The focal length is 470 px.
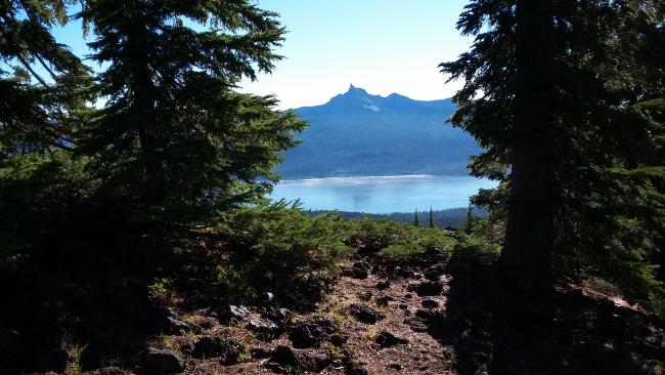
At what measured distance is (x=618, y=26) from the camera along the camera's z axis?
29.3ft

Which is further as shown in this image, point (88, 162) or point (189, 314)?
point (88, 162)

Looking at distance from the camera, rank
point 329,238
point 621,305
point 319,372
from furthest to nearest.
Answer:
point 621,305
point 329,238
point 319,372

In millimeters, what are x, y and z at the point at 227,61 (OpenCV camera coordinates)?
(-1688, -2018, 7488)

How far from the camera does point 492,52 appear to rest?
30.5ft

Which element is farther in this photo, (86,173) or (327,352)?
(86,173)

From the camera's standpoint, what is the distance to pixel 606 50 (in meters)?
8.97

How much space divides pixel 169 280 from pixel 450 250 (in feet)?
22.5

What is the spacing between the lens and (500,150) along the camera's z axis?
901cm

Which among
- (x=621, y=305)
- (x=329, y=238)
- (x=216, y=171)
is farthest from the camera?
(x=621, y=305)

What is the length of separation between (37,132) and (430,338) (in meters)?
6.80

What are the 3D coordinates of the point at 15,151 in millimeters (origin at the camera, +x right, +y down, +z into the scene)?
(-5605, -643, 8234)

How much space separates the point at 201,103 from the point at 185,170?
1.21 metres

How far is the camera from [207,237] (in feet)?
28.0

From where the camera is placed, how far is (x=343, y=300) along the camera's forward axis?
25.1 ft

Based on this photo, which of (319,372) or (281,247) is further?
(281,247)

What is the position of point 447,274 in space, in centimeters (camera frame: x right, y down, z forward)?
(241, 181, 973)

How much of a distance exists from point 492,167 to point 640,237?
10.9 ft

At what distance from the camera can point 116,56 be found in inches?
280

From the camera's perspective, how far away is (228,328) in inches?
232

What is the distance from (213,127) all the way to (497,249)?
289 inches

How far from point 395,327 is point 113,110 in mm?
5436

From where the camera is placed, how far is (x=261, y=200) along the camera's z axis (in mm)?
7996
